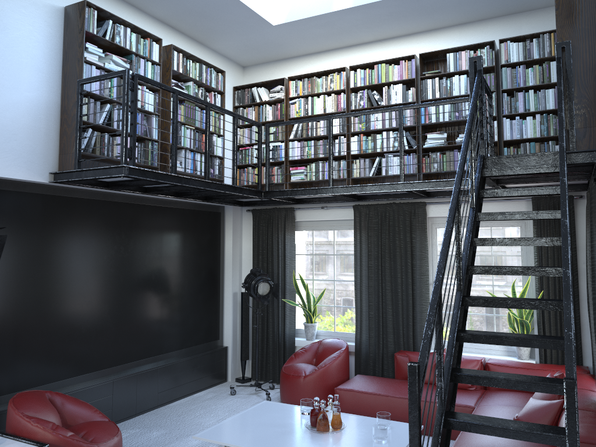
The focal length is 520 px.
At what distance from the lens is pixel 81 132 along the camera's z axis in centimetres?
466

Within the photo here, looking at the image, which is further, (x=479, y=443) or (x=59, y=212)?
(x=59, y=212)

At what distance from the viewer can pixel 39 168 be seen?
15.3 feet

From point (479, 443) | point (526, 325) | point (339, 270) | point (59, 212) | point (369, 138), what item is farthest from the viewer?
point (339, 270)

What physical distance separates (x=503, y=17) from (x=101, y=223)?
16.7 feet

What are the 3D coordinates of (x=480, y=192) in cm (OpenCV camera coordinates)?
(131, -7, 370)

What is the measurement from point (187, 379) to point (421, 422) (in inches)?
191

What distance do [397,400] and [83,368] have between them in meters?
3.16

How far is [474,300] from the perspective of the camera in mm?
2968

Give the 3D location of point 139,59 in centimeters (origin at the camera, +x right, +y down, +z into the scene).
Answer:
(-168, -151, 545)

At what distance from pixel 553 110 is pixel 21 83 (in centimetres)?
524

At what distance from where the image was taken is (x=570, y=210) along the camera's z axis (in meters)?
5.48

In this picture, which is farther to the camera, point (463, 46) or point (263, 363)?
point (263, 363)

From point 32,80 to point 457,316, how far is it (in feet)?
13.5

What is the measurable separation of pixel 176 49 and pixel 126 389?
12.6 ft

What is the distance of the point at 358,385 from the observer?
5543 mm

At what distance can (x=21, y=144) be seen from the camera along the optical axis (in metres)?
4.53

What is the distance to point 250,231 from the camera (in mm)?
7445

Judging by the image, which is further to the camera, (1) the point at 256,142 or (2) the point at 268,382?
(1) the point at 256,142

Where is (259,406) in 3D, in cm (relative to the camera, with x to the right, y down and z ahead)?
(-38, 205, 518)

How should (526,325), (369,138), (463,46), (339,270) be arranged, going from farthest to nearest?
(339,270) > (369,138) > (463,46) > (526,325)

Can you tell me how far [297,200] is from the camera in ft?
23.2

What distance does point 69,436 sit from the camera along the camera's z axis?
3.67 metres
